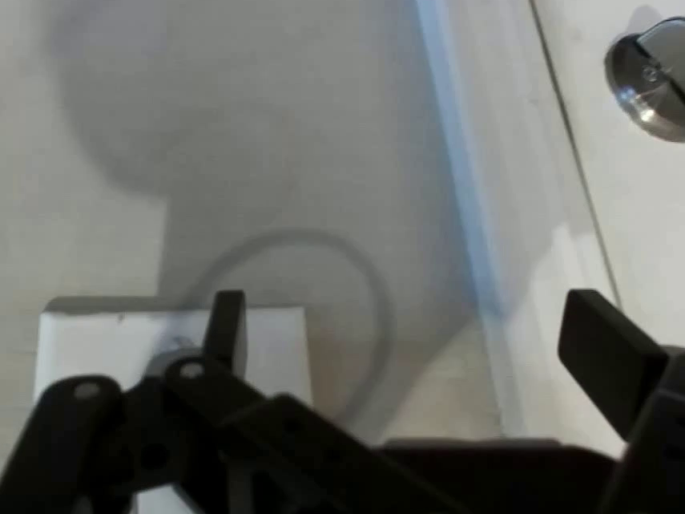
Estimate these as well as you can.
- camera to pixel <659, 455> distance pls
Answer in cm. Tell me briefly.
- About 9.0 cm.
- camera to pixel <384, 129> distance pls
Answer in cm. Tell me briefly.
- About 23.0 cm.
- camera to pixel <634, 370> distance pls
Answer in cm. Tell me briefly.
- About 13.4 cm.
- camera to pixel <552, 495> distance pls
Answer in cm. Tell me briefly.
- About 8.9 cm.
